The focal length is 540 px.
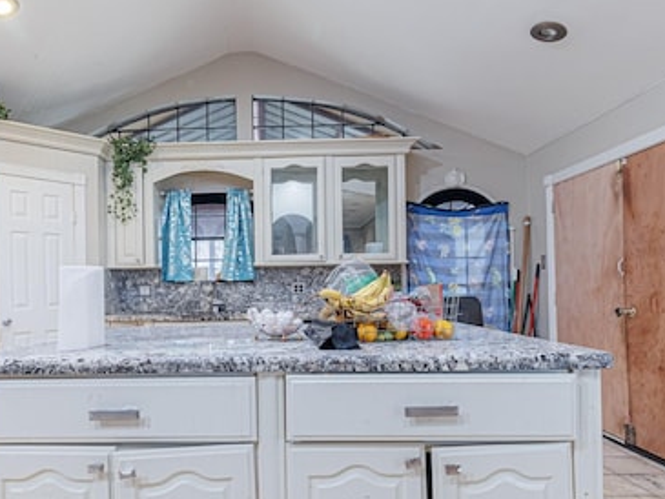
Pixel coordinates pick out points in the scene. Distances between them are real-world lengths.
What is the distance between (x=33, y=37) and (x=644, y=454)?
4.48 metres

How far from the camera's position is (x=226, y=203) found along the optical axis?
4441 millimetres

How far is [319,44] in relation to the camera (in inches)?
166

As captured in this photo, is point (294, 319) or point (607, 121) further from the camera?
point (607, 121)

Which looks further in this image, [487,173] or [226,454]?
[487,173]

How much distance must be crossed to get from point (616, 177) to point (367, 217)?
5.49ft

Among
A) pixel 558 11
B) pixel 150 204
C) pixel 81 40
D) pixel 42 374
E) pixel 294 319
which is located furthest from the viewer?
pixel 150 204

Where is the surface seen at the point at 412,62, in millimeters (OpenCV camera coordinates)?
(527, -1278, 3975)

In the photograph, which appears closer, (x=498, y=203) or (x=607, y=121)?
(x=607, y=121)

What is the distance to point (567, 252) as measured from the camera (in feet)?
13.7

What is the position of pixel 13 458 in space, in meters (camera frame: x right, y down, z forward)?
(-0.78, 0.51, 1.20)

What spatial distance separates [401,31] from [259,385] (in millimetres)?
2960

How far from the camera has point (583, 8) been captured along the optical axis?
9.66ft

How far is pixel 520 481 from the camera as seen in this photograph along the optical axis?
1.31 metres

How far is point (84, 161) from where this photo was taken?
3.97 metres

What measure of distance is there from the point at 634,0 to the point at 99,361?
2853 mm

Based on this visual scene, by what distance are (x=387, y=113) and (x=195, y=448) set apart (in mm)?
4037

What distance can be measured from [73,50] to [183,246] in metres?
1.60

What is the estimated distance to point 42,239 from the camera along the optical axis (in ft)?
11.9

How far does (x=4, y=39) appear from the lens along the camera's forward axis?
3198 mm

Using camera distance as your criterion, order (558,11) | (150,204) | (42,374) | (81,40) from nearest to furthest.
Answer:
(42,374)
(558,11)
(81,40)
(150,204)

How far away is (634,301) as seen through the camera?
342cm

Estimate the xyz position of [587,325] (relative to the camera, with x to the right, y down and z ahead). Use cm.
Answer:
(172, 54, 392)
